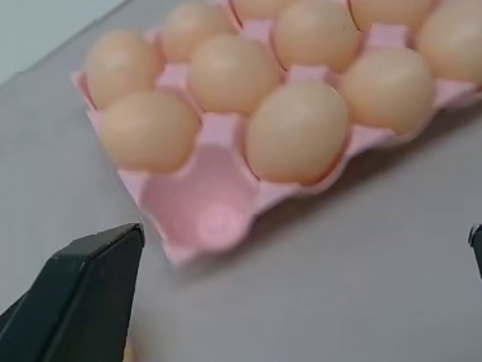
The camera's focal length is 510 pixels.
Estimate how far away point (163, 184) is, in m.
0.216
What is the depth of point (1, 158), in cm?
26.9
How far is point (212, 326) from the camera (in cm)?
19.9
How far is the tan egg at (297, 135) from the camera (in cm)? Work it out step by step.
Physical span ≈ 4.2 cm
Opposite edges: (297, 82), (297, 182)
Apparent span = 182 - 82 = 100 px
Distance = focal length × physical span / apparent span = 510 × 4.2 / 100 = 21.4 cm
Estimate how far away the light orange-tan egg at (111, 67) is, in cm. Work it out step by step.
Physical span ≈ 3.6 cm
Opposite edges: (87, 79), (154, 49)
Apparent span = √((154 - 87)² + (79 - 49)²) = 73 px
Distance = focal length × physical span / apparent span = 510 × 3.6 / 73 = 25.2 cm
